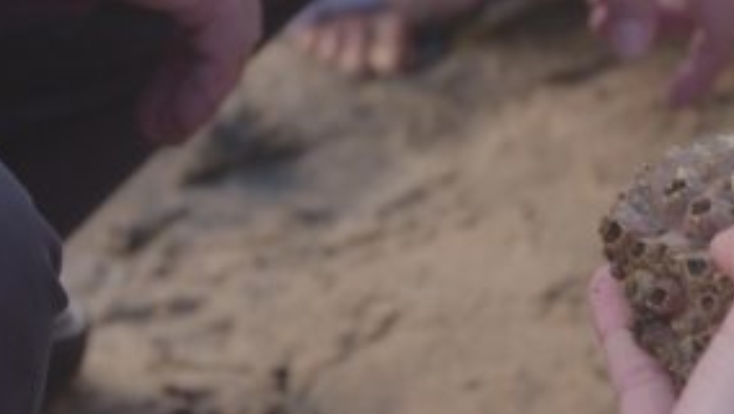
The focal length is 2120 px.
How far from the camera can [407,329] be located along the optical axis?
258cm

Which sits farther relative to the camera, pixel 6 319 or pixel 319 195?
pixel 319 195

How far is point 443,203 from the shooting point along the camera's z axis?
9.50 feet

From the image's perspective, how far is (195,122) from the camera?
210 cm

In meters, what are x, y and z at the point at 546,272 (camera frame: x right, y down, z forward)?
(0.22, 0.08, 2.64)

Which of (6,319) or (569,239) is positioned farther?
(569,239)

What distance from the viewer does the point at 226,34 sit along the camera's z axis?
1980 millimetres

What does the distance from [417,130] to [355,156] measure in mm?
102

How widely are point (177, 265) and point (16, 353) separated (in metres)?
1.29

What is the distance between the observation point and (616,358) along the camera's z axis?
1590 millimetres

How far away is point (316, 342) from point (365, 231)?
309 mm

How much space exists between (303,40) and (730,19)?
3.75 ft

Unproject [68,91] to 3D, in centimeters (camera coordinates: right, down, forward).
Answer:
(-29, -11, 209)

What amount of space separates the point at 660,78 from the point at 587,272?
0.53 metres

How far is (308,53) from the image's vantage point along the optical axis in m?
3.34

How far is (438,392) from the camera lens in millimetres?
2454

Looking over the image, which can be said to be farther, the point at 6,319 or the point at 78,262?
the point at 78,262

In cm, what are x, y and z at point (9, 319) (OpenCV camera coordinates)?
(-26, 8, 153)

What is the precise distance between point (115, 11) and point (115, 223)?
0.93 m

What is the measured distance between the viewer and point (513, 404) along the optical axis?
2.40 meters

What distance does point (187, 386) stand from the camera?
98.3 inches
